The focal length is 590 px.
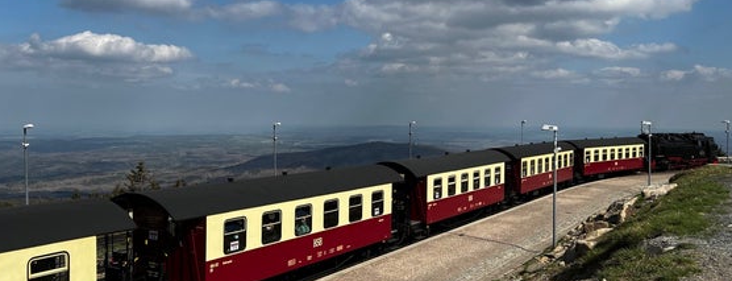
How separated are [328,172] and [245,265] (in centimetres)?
603

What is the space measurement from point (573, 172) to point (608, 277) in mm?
36524

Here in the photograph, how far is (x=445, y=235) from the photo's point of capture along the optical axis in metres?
28.3

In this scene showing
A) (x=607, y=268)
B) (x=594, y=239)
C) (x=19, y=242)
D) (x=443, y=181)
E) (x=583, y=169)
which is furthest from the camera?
(x=583, y=169)

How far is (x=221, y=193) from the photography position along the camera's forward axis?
17138 millimetres

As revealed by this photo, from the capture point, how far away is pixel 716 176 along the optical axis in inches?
1459

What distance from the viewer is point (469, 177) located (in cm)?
3159

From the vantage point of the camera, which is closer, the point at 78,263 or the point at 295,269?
the point at 78,263

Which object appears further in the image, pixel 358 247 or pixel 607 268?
pixel 358 247

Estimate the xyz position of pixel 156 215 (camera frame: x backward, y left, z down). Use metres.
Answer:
(-15.94, 5.67, 2.03)

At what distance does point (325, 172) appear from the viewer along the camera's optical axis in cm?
2245

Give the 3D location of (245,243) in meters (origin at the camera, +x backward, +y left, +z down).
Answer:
(-17.41, 3.55, 3.03)

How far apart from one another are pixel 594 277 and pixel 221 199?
1009 centimetres

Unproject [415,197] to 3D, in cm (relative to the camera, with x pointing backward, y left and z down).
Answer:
(-2696, -225, 258)

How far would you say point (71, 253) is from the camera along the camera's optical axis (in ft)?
43.0

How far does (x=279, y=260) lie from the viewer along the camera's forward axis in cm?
1873

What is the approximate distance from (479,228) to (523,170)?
9.71m

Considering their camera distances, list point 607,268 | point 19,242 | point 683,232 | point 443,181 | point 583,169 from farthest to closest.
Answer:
point 583,169, point 443,181, point 683,232, point 607,268, point 19,242

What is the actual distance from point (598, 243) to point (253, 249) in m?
11.4

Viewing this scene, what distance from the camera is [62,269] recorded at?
12948mm

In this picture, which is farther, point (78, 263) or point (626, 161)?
point (626, 161)

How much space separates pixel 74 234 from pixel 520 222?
2389cm

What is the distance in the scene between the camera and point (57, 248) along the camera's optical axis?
12774mm
